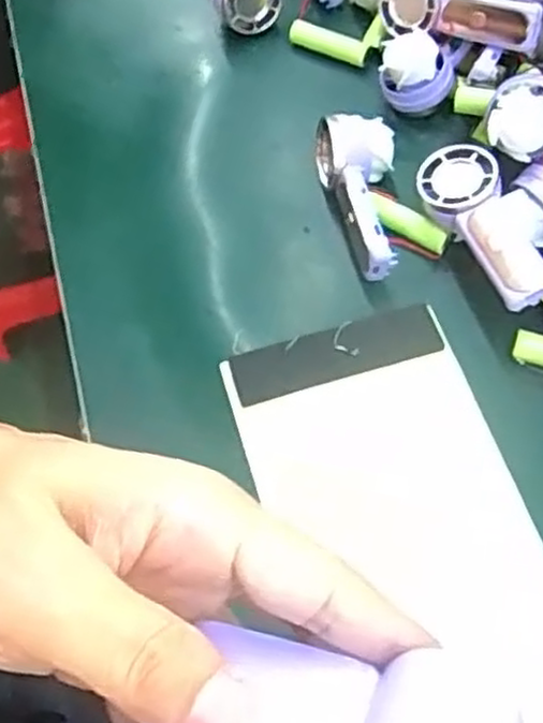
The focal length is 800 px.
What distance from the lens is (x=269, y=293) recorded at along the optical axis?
1.351 feet

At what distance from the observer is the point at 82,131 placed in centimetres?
46.7

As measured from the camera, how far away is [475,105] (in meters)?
0.417

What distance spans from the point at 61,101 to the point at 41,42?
2.26 inches

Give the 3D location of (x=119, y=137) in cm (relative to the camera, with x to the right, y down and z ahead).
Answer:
(-9.0, -13.4, 46.5)

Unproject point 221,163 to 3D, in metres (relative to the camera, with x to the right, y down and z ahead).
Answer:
(-0.029, -0.117, 0.456)

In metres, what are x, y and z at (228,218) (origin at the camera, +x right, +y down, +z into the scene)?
(-0.024, -0.081, 0.437)

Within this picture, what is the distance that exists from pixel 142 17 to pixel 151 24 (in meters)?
0.011

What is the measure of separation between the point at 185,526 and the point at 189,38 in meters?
0.383

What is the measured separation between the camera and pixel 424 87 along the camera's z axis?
43.2cm

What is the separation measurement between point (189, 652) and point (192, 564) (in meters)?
0.024

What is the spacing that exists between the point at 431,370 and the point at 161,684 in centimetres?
22.6

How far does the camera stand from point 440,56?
43.6cm

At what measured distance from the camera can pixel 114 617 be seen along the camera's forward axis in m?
0.190

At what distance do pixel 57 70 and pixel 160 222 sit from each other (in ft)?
0.472

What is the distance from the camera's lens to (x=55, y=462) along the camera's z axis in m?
0.208

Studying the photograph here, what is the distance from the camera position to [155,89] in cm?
48.6

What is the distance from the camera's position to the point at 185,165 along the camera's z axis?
45.5 centimetres
